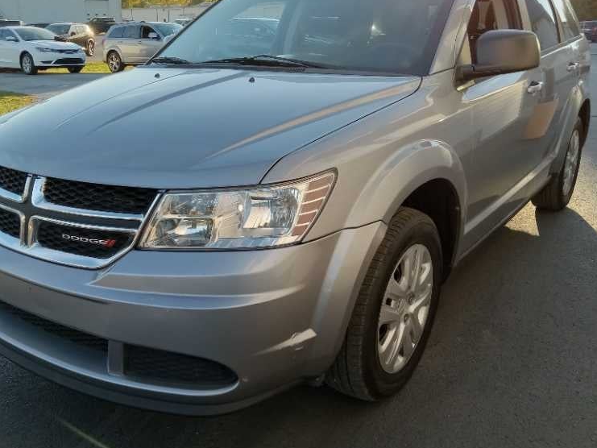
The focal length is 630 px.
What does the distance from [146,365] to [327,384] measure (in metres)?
0.78

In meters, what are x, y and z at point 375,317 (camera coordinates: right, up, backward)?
(0.28, -0.34, -2.33)

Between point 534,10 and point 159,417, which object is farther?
point 534,10

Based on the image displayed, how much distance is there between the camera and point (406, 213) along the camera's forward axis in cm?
250

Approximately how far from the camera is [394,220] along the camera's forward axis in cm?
242

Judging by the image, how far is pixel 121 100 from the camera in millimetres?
2664

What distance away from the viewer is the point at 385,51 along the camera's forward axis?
9.98ft

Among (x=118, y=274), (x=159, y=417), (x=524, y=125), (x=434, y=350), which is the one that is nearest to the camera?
(x=118, y=274)

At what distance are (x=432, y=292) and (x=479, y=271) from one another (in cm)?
135

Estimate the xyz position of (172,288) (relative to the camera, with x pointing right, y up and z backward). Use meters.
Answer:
(-0.38, -0.19, -1.87)

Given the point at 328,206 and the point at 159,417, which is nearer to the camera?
the point at 328,206

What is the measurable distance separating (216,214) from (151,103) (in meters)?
0.87

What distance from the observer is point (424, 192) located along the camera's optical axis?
277cm

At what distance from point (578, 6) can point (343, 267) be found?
65444 millimetres

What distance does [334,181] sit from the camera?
2086 mm

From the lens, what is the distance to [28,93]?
1333 cm

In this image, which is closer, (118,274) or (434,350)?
(118,274)

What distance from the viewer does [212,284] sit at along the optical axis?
185 centimetres

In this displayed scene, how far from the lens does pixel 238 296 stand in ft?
6.10

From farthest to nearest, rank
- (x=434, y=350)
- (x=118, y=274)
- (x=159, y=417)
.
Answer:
(x=434, y=350), (x=159, y=417), (x=118, y=274)

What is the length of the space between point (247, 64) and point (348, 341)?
5.30 ft

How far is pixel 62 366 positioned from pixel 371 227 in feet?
3.74

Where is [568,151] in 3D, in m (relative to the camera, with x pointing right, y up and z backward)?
(2.10, 0.57, -5.01)
